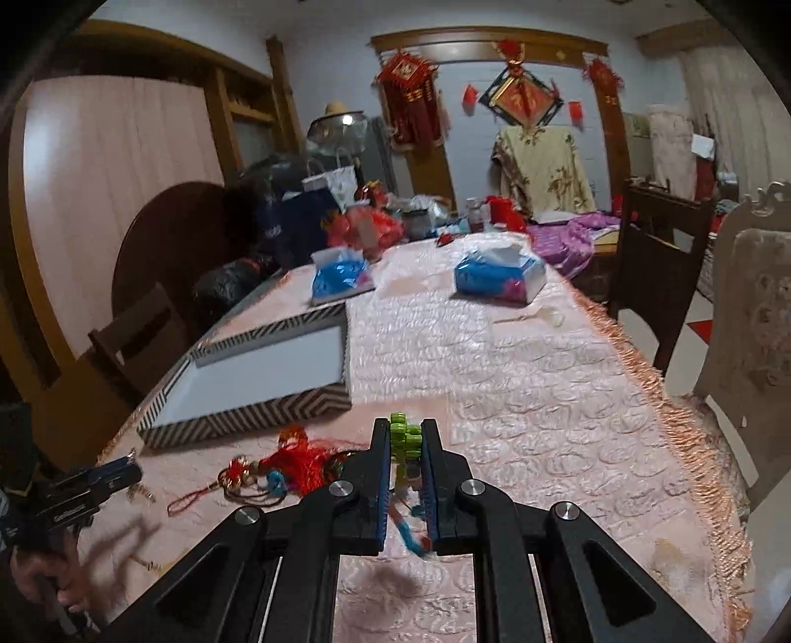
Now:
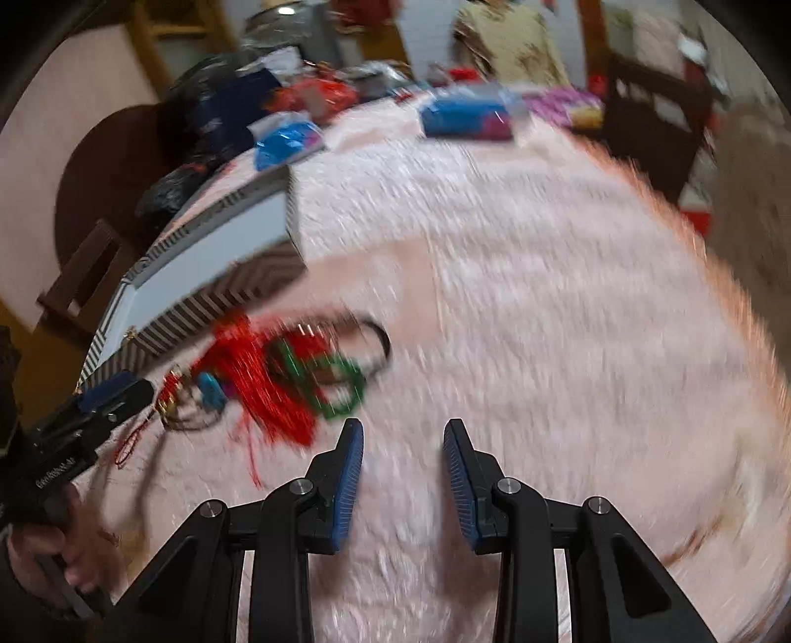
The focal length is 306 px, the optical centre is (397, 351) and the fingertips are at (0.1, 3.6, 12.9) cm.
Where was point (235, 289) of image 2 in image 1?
[297, 408]
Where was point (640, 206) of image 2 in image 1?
[618, 370]
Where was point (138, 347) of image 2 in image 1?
[207, 424]
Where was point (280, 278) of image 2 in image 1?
[331, 407]
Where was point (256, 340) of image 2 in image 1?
[315, 456]
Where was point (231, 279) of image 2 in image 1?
[295, 401]
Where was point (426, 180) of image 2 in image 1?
[451, 340]
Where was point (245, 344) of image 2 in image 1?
[307, 456]
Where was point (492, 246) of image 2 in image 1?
[492, 411]
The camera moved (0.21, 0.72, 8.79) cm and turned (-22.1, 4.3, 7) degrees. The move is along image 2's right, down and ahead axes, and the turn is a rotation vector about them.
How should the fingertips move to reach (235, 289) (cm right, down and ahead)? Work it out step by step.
Same point in image 1: (297, 408)
Lens distortion: too large to triangulate
Depth ≈ 20.8 cm
Right of the camera ≈ -12.5 cm
Down from the camera ≈ -4.8 cm
From the fingertips = (right, down, depth) − fingertips = (-12.5, -4.8, 20.8) − (0.1, 3.6, 12.9) = (-12.6, -8.4, 7.9) cm
Between the fingers? no
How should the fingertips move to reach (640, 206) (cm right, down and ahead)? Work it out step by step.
Same point in image 1: (618, 370)
Lens distortion: too large to triangulate
Depth ≈ 17.9 cm
Right of the camera ≈ 21.1 cm
Down from the camera ≈ -12.5 cm
From the fingertips = (right, down, depth) − fingertips = (21.1, -12.5, 17.9) − (0.1, 3.6, 12.9) = (21.0, -16.1, 5.0) cm
Between the fingers? no
